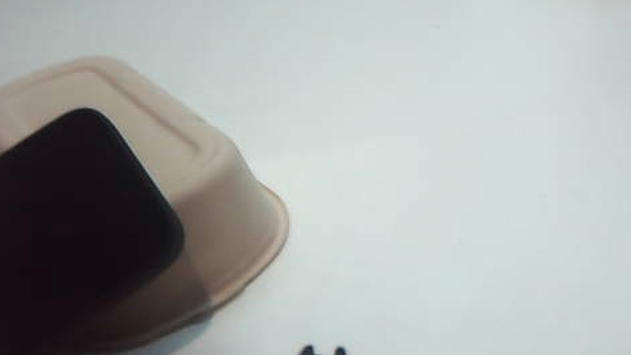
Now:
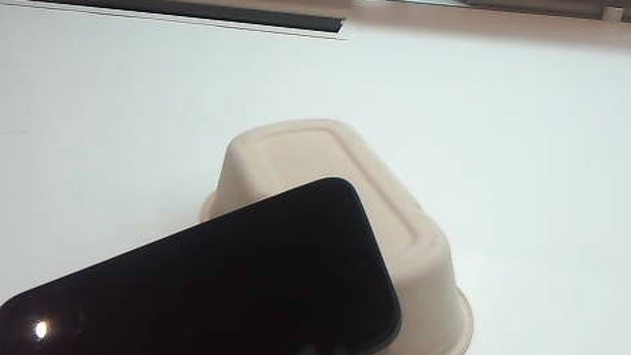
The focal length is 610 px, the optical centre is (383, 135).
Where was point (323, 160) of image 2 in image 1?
[86, 100]
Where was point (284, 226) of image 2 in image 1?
[30, 177]
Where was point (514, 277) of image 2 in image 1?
[327, 162]
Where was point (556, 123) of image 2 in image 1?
[353, 6]
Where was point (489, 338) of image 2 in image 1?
[307, 226]
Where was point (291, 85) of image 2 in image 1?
[61, 37]
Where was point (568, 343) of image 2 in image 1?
[384, 206]
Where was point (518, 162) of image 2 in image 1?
[320, 53]
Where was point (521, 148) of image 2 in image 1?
[321, 39]
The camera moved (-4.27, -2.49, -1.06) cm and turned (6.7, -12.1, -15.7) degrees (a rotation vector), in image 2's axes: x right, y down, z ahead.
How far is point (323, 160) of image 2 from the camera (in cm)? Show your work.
Match in image 1: (86, 100)
Lens distortion: small
Corrected for the turn = (86, 100) rotated by (-6.7, 12.1, 15.7) degrees = (242, 115)
Parallax in x = 242 - 323 = -81 px
Pixels from centre = 242 - 383 = -141 px
Depth = (focal length * move right - pixels from centre * move ahead) / parallax = (610 * (-4.27) - (-141) * (-1.06)) / (-81) = (-2604.7 - 149.46) / (-81) = -2754.16 / (-81) = 34.0 cm
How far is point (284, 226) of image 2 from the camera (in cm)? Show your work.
Match in image 1: (30, 177)
Lens distortion: small
Corrected for the turn = (30, 177) rotated by (-6.7, 12.1, 15.7) degrees = (175, 169)
Parallax in x = 175 - 284 = -109 px
Pixels from centre = 175 - 383 = -208 px
Depth = (focal length * move right - pixels from centre * move ahead) / parallax = (610 * (-4.27) - (-208) * (-1.06)) / (-109) = (-2604.7 - 220.48) / (-109) = -2825.18 / (-109) = 25.9 cm
